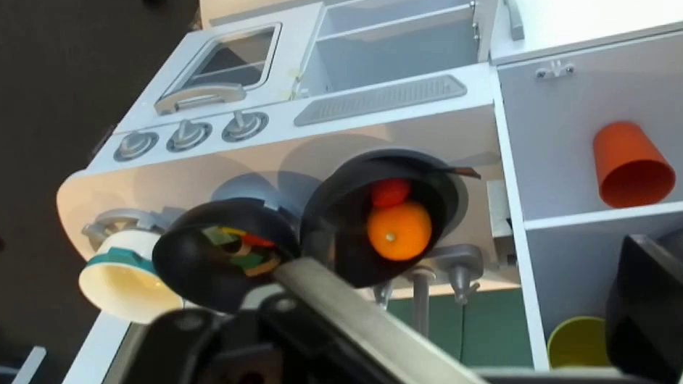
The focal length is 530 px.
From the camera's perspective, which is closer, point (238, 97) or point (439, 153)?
point (439, 153)

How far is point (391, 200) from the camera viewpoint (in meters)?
0.582

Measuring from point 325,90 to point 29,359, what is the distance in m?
3.435

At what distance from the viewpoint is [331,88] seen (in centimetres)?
81.7

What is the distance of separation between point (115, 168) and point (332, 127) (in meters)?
0.273

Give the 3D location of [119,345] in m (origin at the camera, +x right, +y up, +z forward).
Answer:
(-0.681, -0.476, 1.706)

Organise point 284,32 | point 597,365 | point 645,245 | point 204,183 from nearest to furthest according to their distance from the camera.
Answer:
point 645,245 < point 597,365 < point 204,183 < point 284,32

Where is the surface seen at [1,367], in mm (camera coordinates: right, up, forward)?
(-2091, -1083, 3457)

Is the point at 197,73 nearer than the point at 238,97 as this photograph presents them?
No

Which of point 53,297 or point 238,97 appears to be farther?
point 53,297

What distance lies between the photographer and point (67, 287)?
9.629 feet

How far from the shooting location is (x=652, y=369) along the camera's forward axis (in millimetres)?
383

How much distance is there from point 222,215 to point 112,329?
4.547ft

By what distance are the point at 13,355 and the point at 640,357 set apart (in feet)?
13.032

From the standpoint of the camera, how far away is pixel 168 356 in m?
0.093

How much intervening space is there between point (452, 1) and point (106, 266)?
1.998 feet

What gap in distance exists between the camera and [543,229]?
397 millimetres

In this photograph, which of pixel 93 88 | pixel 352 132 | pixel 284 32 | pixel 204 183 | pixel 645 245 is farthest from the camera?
pixel 93 88

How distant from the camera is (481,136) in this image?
0.534 metres

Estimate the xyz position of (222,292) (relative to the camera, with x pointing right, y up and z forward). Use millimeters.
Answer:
(-142, -121, 655)

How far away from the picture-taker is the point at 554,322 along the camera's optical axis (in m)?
0.470

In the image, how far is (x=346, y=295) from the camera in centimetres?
10.9

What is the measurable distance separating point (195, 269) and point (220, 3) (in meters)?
0.534
